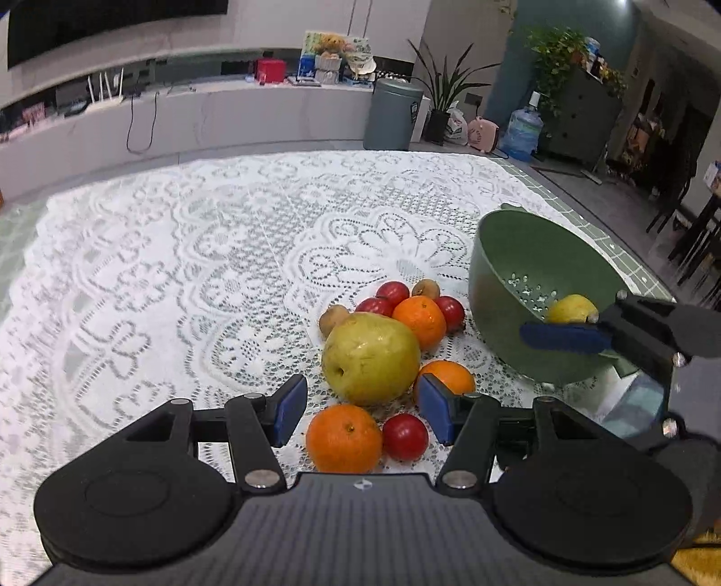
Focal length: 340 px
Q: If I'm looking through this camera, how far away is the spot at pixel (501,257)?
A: 35.5cm
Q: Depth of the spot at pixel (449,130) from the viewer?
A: 201.4cm
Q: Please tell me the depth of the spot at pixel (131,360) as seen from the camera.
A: 21.6cm
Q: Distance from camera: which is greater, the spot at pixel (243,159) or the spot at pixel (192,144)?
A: the spot at pixel (192,144)
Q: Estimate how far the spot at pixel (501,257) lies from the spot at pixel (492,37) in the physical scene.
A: 243.0cm
